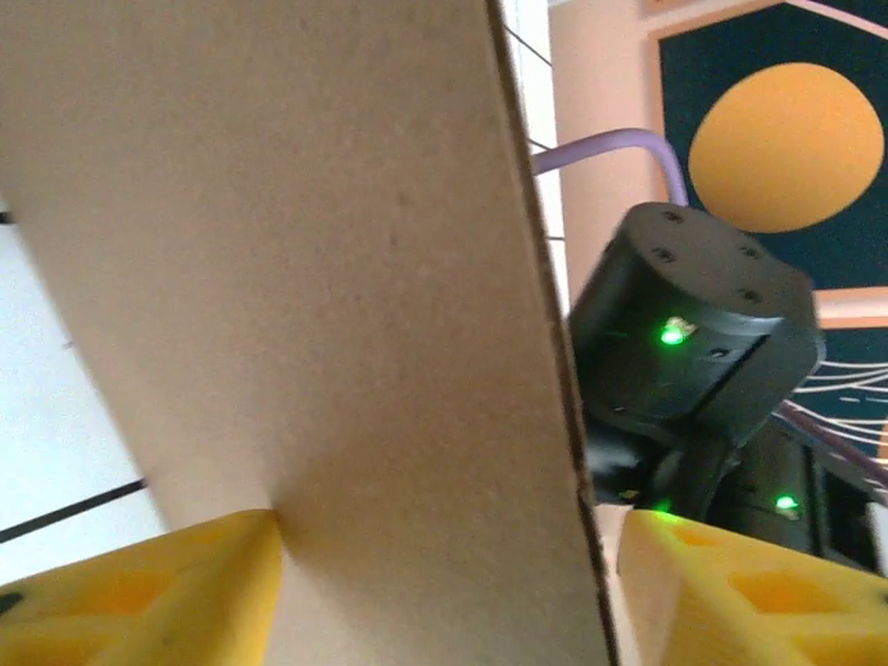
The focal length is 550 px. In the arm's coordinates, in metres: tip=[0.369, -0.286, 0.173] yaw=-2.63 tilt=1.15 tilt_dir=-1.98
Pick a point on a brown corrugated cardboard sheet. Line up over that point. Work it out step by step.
Brown corrugated cardboard sheet: at (303, 290)
Spot straight below the gripper: (9, 474)
Offset right in the picture ≈ -0.032 m, ignoring height (the point only appears right of the landing spot because of the viewpoint)
Offset up in the picture ≈ 0.037 m
Picture right, in the arm's axes = (cos(yaw), sin(yaw)) = (cos(-2.63), sin(-2.63)) = (-0.872, -0.490)
Picture up, in the arm's axes = (-sin(yaw), cos(yaw)) = (0.490, -0.872)
Move = offset right * picture right + offset up * picture up = -0.032 * (-0.872, -0.490) + 0.037 * (0.490, -0.872) = (0.046, -0.017) m
New position = tip + move = (0.369, -0.286) + (0.046, -0.017) = (0.415, -0.303) m
Distance to move = sqrt(0.046^2 + (-0.017)^2) = 0.049 m
Lined up before the move (within 0.02 m)? 0.049 >= 0.02, so no
